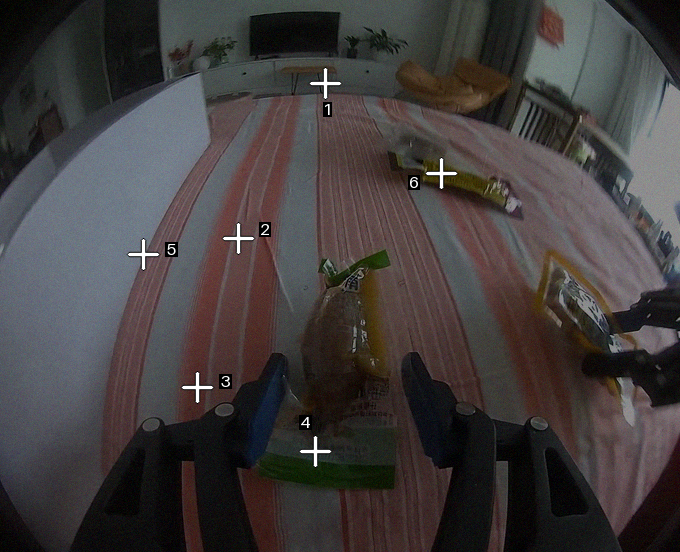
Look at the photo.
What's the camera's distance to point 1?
About 190.2 centimetres
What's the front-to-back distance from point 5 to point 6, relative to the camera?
About 7.1 centimetres
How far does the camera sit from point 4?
About 10.4 centimetres
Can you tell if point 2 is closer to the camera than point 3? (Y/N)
N
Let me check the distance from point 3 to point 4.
About 6.8 centimetres
